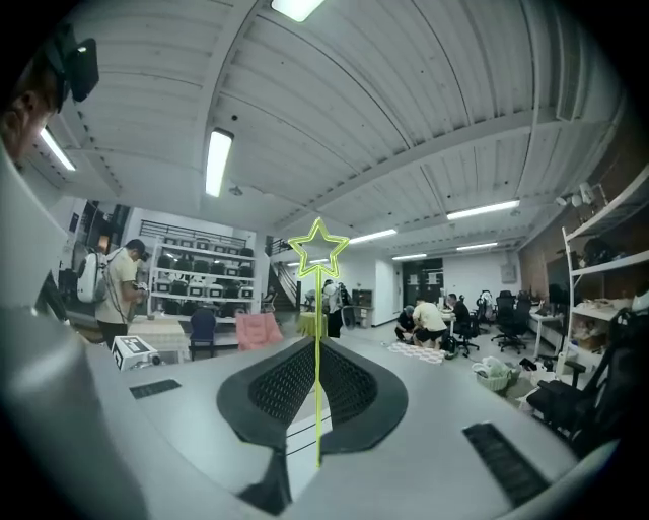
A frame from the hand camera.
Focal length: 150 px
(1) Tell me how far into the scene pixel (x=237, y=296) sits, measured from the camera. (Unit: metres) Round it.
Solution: Roughly 2.85 m.
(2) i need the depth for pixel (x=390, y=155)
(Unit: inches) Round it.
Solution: Roughly 63 in.
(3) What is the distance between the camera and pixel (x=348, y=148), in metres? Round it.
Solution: Roughly 1.58 m.
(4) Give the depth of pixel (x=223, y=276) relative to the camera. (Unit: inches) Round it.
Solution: Roughly 107 in.
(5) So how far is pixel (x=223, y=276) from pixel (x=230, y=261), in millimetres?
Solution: Roughly 449 mm.
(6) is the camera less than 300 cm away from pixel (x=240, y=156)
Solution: Yep.
